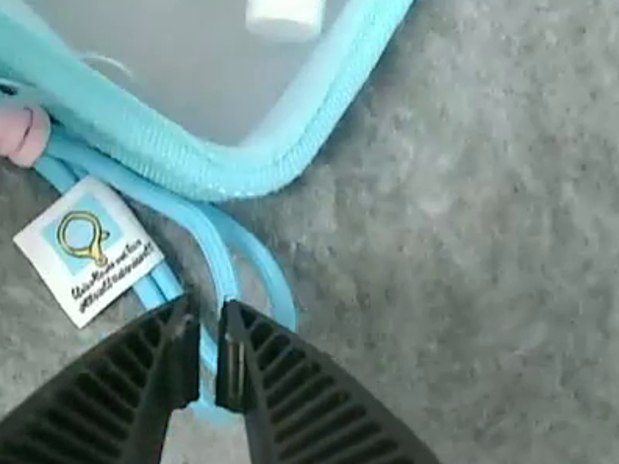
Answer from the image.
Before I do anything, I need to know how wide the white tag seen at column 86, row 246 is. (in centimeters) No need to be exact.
3 centimeters
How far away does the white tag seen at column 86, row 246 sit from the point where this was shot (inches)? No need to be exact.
7 inches
